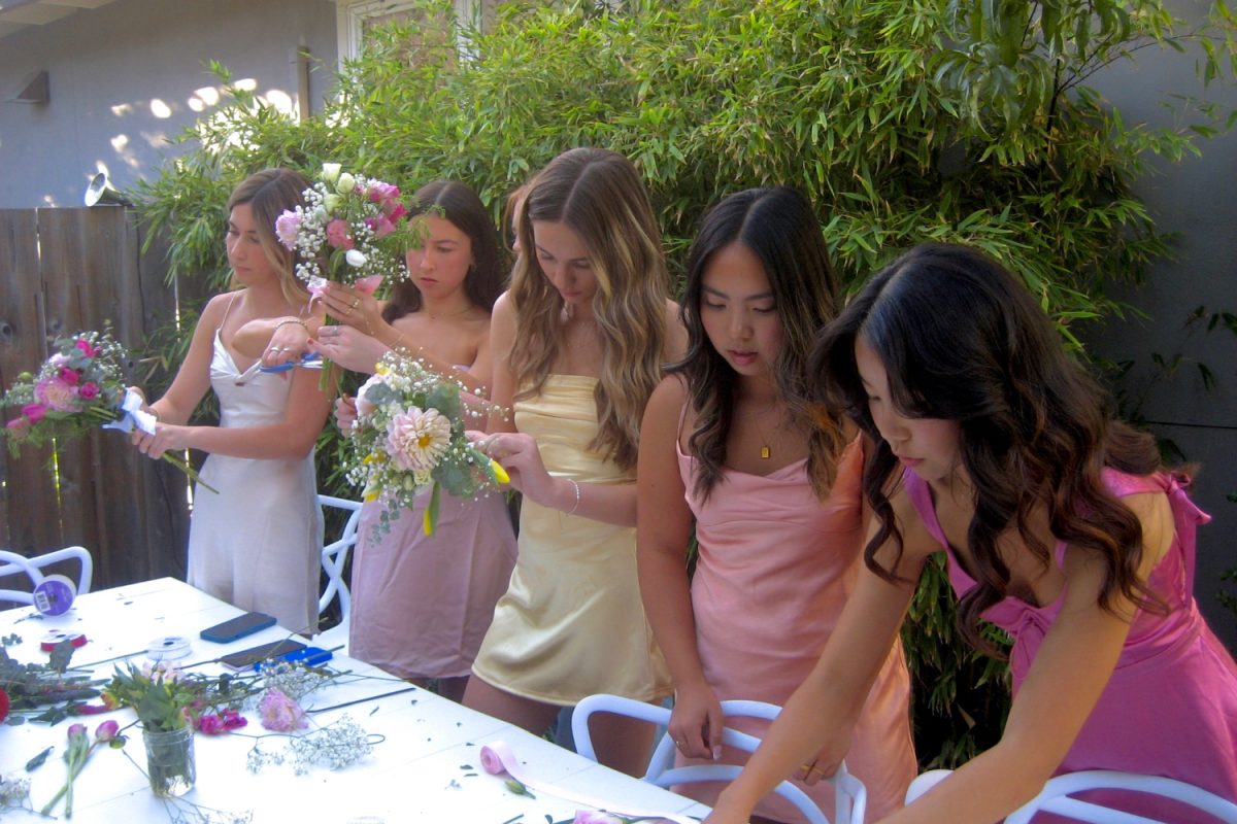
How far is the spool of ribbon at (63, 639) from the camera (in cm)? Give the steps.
Endpoints: (40, 645), (87, 638)
Real size: about 10.8 cm
Size in pixels = sqrt((87 - 40)^2 + (645 - 638)^2) = 48 px
Focal length: about 1080 px
Depth = focal length * real size / size in pixels = 1080 * 10.8 / 48 = 243.0 cm
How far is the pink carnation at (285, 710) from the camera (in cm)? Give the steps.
Endpoints: (257, 711), (303, 711)
Real size: about 8.5 cm
Size in pixels = 303 - 257 = 46 px
Depth = focal length * real size / size in pixels = 1080 * 8.5 / 46 = 199.6 cm
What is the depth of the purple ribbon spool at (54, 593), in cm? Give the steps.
Endpoints: (32, 594), (76, 594)
Real size: about 11.0 cm
Size in pixels = 76 - 32 = 44 px
Depth = focal length * real size / size in pixels = 1080 * 11.0 / 44 = 270.0 cm
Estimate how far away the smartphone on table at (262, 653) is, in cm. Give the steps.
Endpoints: (224, 664), (301, 642)
Real size: about 17.4 cm
Size in pixels = sqrt((301 - 224)^2 + (664 - 642)^2) = 80 px
Depth = focal length * real size / size in pixels = 1080 * 17.4 / 80 = 234.9 cm
